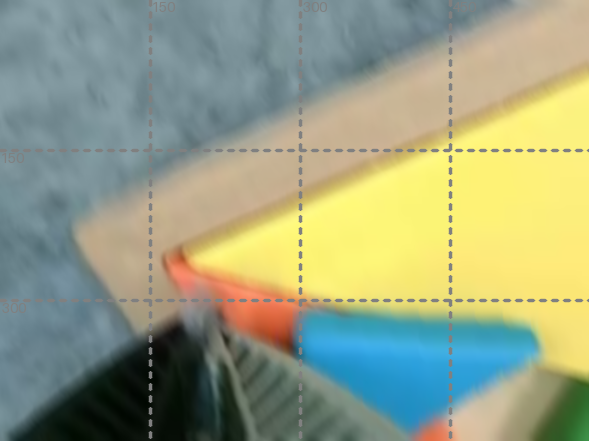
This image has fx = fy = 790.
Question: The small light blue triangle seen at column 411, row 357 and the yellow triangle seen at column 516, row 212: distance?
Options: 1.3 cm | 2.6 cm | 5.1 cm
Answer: 2.6 cm

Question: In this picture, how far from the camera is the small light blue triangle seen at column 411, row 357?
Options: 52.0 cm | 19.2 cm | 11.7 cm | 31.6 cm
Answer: 11.7 cm

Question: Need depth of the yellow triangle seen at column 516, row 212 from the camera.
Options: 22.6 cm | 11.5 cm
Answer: 11.5 cm

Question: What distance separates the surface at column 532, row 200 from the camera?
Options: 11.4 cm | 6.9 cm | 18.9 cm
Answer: 11.4 cm

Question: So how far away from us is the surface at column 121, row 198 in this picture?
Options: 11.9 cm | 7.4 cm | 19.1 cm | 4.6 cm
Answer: 11.9 cm

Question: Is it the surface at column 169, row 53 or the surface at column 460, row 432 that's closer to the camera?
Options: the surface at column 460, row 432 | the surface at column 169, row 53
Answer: the surface at column 169, row 53

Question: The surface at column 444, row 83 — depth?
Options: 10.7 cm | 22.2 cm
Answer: 10.7 cm

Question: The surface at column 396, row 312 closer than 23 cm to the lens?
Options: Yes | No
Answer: Yes

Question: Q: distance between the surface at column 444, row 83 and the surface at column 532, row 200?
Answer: 2.2 cm

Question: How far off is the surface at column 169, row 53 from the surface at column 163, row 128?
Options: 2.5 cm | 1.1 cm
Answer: 1.1 cm

